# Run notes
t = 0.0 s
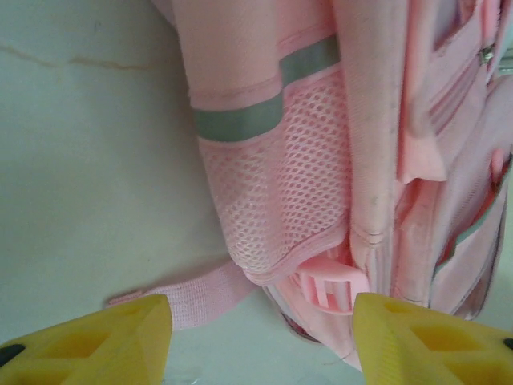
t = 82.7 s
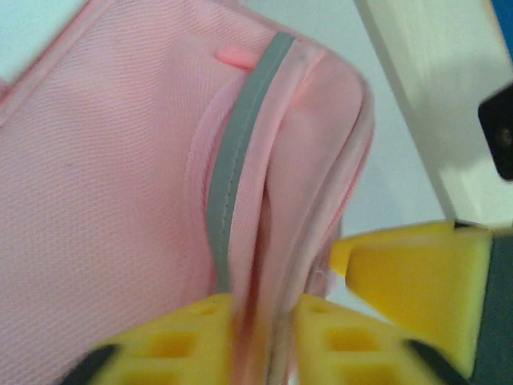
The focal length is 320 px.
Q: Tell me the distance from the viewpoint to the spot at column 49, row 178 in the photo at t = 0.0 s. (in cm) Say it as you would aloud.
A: eleven centimetres
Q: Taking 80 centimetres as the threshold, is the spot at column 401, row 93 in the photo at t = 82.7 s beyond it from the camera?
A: no
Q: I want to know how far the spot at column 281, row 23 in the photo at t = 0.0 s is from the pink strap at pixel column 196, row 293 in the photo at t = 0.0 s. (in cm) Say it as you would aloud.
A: thirteen centimetres
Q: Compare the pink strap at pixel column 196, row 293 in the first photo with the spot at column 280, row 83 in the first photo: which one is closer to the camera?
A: the spot at column 280, row 83 in the first photo
